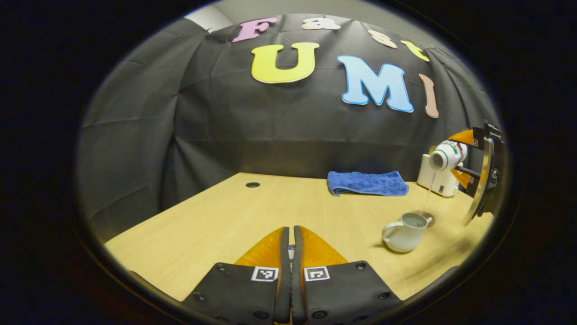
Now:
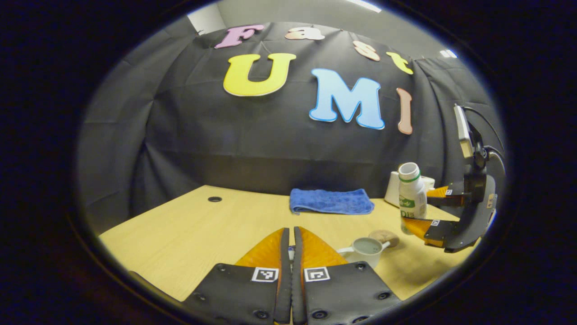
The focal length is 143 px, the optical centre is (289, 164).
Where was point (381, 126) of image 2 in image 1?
[411, 109]
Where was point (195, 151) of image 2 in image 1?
[230, 139]
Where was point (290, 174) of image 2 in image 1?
[327, 157]
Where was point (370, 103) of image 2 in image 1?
[397, 87]
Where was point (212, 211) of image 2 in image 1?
[251, 196]
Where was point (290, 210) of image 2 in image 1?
[329, 192]
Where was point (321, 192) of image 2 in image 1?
[357, 175]
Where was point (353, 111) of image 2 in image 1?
[383, 94]
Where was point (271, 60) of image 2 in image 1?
[295, 49]
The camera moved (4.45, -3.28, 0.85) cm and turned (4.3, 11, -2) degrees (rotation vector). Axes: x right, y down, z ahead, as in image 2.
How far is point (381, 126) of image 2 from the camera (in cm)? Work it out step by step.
Same point in image 1: (411, 109)
Lens distortion: too large to triangulate
Estimated depth ≈ 57.2 cm
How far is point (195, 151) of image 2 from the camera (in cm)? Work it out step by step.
Same point in image 1: (230, 139)
Lens distortion: too large to triangulate
Estimated depth ≈ 56.1 cm
